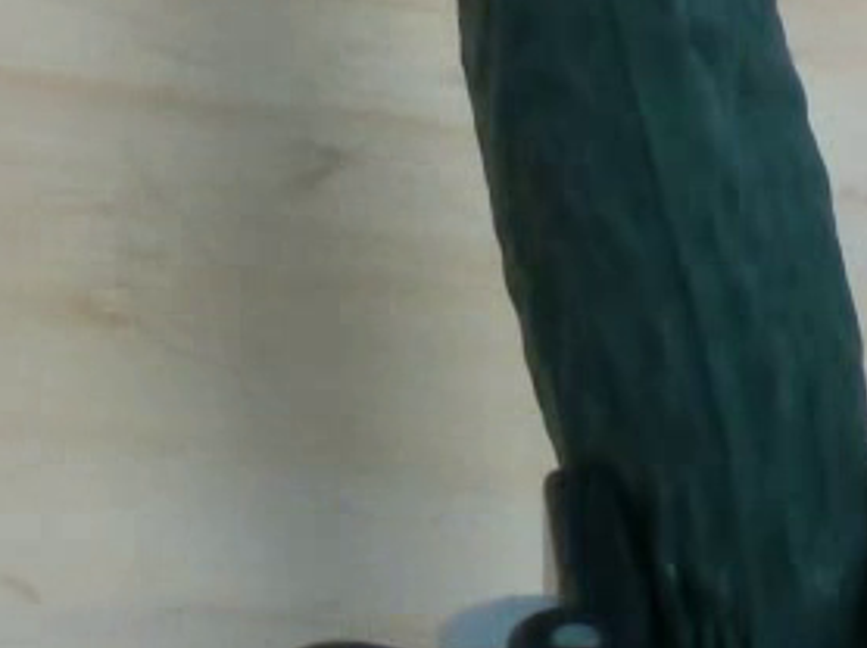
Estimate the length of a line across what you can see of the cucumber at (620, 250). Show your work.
Physical size ≈ 3.4 cm
Endpoints: (506, 276), (832, 204)
Size in pixels = √((832 - 506)² + (276 - 204)²) = 334 px
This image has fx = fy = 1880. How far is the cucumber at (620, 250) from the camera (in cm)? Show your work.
Distance from the camera = focal length × physical size / size in pixels = 1880 × 3.4 / 334 = 19.1 cm
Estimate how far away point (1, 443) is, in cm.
29.2
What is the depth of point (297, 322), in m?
0.313
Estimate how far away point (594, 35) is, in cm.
19.3
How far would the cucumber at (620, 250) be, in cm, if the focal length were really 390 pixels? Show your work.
Distance from the camera = focal length × physical size / size in pixels = 390 × 3.4 / 334 = 4.0 cm
